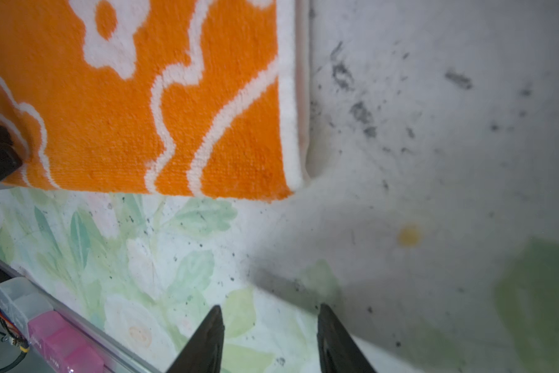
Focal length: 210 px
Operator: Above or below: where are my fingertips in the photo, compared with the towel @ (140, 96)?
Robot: Below
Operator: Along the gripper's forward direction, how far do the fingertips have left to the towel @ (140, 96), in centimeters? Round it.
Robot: 5 centimeters
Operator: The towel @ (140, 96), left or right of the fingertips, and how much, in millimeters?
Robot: Left 62 millimeters
